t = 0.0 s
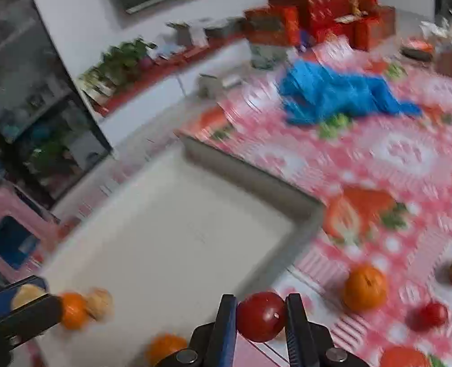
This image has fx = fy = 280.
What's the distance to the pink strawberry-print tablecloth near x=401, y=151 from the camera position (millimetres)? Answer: around 293 millimetres
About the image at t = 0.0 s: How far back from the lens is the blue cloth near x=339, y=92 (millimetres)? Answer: around 354 millimetres
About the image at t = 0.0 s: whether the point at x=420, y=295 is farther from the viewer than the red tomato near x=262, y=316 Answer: yes
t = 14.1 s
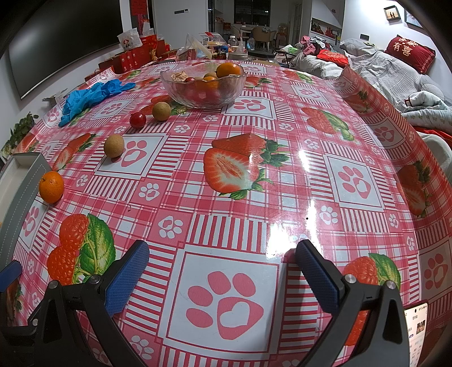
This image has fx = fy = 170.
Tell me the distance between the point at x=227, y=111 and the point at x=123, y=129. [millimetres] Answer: around 149 millimetres
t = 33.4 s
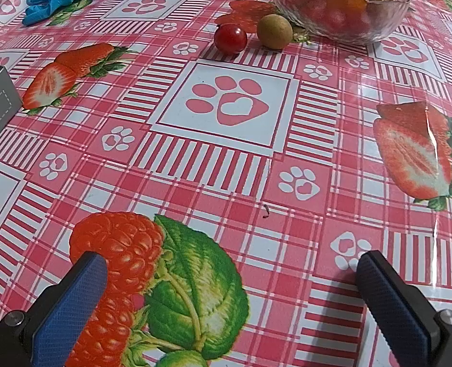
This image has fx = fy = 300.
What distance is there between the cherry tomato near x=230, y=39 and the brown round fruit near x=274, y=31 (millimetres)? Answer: around 32 millimetres
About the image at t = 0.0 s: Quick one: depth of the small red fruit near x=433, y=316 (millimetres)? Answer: around 144 millimetres
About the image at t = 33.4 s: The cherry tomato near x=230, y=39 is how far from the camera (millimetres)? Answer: around 182 millimetres
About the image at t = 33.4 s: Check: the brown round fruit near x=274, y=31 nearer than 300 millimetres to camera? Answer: yes
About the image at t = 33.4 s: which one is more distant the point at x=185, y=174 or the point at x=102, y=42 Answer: the point at x=102, y=42
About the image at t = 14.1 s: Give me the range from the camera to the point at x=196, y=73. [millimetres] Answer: around 243 millimetres
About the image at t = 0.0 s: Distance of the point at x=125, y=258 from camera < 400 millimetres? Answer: yes
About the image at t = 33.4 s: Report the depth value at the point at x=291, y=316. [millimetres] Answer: around 103 millimetres
